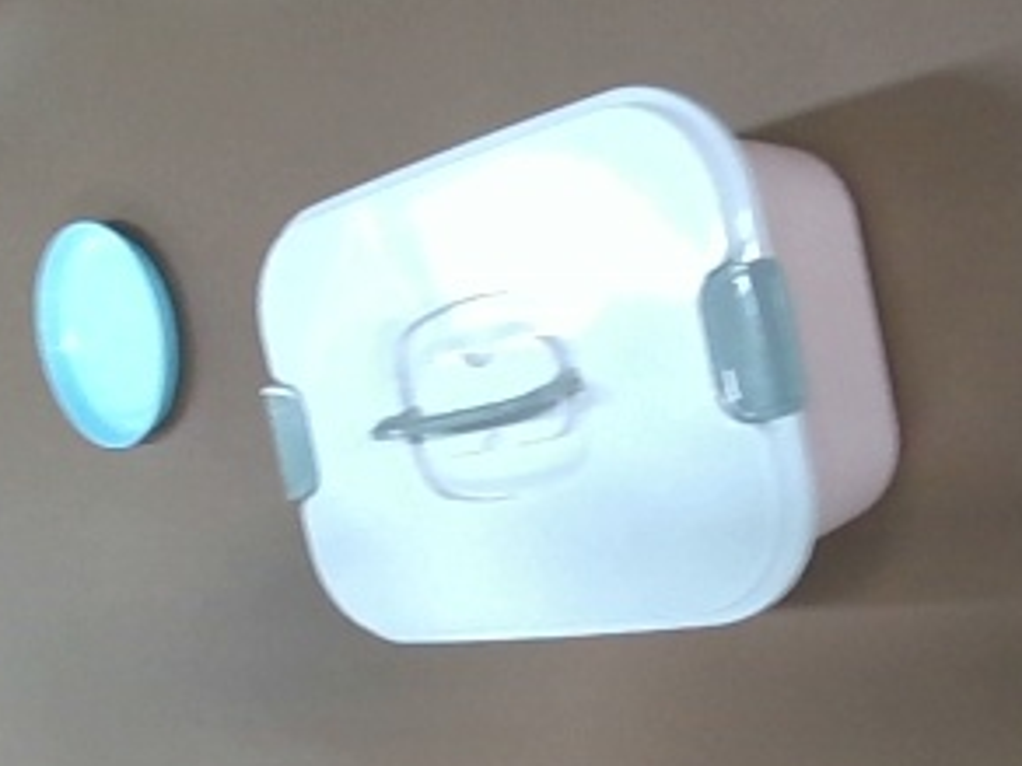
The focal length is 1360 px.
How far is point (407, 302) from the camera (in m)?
0.679
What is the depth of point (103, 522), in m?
1.193
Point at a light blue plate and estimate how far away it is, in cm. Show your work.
Pixel: (110, 362)
Edges: (88, 221), (125, 445)
Span in the image = √((125 - 88)² + (445 - 221)²) = 227 px
Actual span ≈ 18.5 cm
Depth = focal length × actual span / span in the image = 1360 × 18.5 / 227 = 110.8 cm
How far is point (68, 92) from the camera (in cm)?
110.1
